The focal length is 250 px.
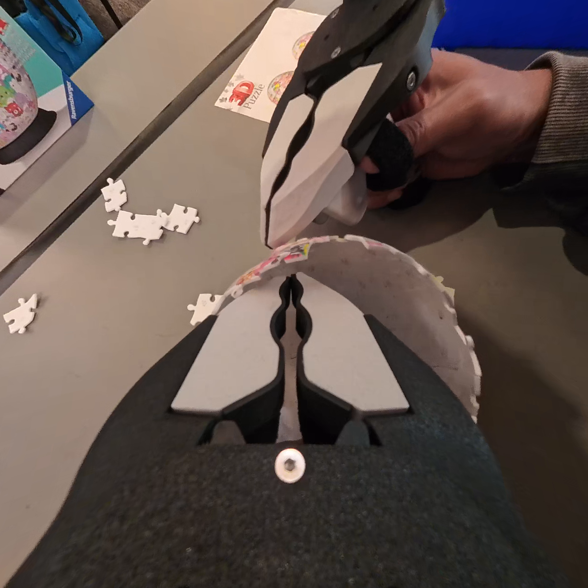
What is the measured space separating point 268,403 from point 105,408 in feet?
0.74

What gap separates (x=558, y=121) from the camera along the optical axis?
0.468ft

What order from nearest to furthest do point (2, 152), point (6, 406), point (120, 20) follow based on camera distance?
1. point (6, 406)
2. point (2, 152)
3. point (120, 20)

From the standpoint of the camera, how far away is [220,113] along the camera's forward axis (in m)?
0.27

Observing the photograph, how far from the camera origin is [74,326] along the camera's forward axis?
0.24m

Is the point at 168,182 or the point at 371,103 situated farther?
the point at 168,182

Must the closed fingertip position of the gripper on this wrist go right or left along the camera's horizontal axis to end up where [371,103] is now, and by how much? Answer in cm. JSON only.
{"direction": "right", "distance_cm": 3.4}

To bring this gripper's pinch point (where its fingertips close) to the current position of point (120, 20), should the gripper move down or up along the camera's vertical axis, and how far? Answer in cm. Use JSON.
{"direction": "up", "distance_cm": 150.8}

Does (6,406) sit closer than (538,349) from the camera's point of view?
No

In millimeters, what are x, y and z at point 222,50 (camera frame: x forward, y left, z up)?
(290, 84, 287)

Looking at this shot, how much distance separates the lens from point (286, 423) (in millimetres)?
192

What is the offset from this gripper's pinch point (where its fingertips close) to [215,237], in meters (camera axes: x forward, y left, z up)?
(0.095, 0.074, 0.045)

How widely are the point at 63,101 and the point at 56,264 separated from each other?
19.0 centimetres

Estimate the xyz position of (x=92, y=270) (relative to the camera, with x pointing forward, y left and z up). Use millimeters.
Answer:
(250, 205, 24)

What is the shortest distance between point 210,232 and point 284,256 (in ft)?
0.52

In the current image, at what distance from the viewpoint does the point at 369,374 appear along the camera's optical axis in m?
0.07

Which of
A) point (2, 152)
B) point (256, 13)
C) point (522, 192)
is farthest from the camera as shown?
point (256, 13)

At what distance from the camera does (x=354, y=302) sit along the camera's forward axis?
0.16 metres

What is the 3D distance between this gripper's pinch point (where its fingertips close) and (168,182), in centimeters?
20.6

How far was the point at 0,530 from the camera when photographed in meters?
0.21

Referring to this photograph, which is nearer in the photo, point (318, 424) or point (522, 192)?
point (318, 424)

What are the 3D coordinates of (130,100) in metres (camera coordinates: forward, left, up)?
(0.294, 0.194, 0.230)

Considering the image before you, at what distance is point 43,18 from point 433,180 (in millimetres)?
1910

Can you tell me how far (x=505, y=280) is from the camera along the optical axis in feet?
0.63

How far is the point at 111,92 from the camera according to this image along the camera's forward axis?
11.91 inches

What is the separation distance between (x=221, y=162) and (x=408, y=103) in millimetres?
180

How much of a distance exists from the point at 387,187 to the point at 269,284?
0.09 meters
